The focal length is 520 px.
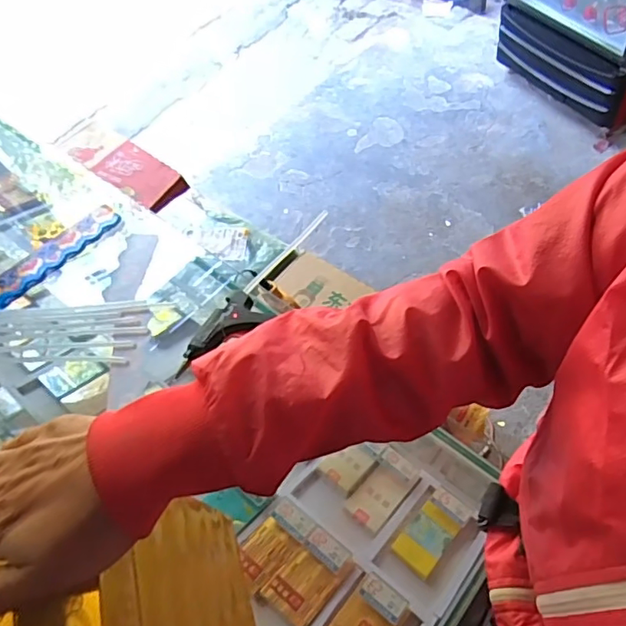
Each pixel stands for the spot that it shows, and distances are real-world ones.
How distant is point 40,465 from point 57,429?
2.4 cm

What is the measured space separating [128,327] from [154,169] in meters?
0.553

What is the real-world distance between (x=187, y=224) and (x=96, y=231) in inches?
10.79

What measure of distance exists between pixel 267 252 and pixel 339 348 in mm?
701

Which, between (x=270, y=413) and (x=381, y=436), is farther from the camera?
(x=381, y=436)

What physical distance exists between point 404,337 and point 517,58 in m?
1.865

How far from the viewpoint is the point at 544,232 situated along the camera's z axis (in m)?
0.279

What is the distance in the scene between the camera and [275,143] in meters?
1.913

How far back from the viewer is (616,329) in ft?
0.722

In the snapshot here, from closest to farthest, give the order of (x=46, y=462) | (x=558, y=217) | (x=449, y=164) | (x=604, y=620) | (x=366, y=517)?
(x=604, y=620) → (x=558, y=217) → (x=46, y=462) → (x=366, y=517) → (x=449, y=164)

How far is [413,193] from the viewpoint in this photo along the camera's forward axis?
173.0 cm

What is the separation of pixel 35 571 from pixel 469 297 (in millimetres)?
267

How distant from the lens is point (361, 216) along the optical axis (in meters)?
1.710

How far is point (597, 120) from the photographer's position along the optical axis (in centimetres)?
170.5

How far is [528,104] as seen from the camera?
186.6 centimetres

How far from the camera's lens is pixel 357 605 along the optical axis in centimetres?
60.6

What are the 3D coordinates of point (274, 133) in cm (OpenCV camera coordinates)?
(-12.3, -65.4, 193.0)

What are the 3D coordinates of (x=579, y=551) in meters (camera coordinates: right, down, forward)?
(0.137, 0.122, 0.251)

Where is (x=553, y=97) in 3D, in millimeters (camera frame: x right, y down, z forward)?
(930, -832, 1856)

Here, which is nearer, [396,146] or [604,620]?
[604,620]

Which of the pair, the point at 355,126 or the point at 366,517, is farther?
the point at 355,126

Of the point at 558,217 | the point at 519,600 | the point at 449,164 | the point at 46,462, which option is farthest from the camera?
the point at 449,164

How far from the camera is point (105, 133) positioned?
4.044 feet
